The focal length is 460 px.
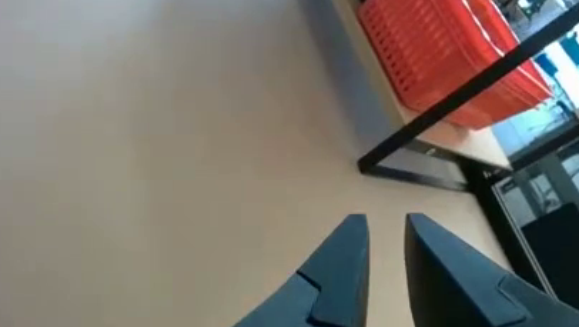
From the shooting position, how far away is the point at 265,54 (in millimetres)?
314

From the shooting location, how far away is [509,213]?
1.378ft

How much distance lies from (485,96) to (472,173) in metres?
0.138

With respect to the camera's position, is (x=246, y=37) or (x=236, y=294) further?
(x=246, y=37)

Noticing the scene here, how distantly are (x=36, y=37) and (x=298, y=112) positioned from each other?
0.482 ft

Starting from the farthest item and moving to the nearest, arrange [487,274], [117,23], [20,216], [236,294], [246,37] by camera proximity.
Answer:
[246,37] → [117,23] → [236,294] → [20,216] → [487,274]

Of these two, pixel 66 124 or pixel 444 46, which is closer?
pixel 66 124

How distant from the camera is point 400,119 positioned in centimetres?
29.1

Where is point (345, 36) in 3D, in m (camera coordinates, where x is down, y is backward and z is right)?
(-0.114, -0.415, 0.051)

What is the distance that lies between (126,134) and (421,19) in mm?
187

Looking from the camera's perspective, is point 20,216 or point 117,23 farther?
point 117,23

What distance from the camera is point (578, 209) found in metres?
2.063

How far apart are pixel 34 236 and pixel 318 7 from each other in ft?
1.037

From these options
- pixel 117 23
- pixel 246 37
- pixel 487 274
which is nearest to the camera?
pixel 487 274

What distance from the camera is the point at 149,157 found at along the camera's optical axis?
0.208 meters

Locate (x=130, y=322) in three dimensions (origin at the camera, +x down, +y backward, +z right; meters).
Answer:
(0.053, -0.166, -0.053)

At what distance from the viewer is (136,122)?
215 mm

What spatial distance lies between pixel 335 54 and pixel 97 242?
0.261 m

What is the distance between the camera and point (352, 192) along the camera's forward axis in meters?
0.292

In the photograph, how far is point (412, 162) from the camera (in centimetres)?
37.2

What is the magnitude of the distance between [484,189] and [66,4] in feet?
1.181

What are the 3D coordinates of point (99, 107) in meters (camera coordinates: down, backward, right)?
(-0.023, -0.207, -0.078)

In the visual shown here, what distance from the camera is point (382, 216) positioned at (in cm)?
29.9
